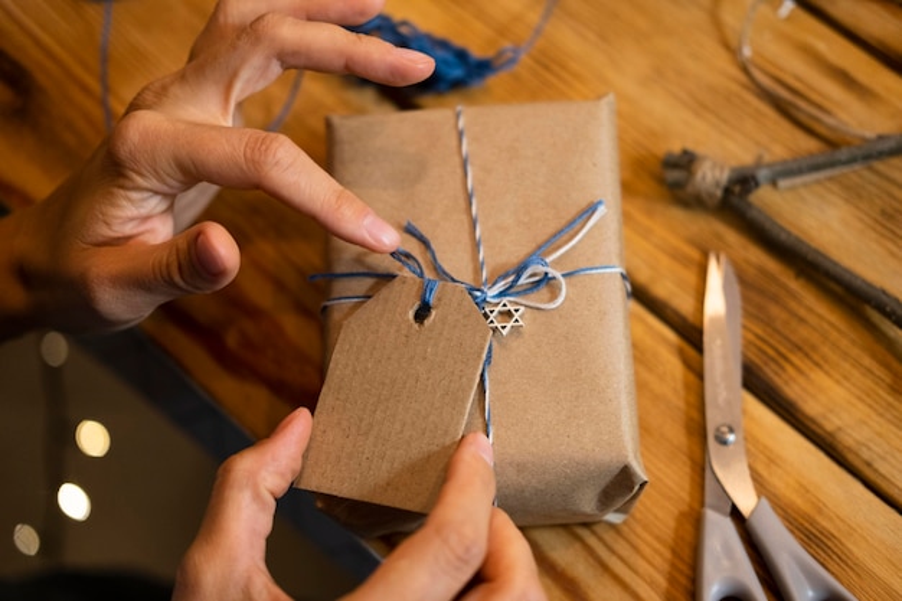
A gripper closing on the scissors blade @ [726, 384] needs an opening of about 13 mm.
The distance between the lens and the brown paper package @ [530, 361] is 446 mm.
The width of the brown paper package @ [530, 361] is 107 mm.
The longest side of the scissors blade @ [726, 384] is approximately 101 mm.
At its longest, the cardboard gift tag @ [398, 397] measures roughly 77 mm.
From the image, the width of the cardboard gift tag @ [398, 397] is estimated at 49 mm.
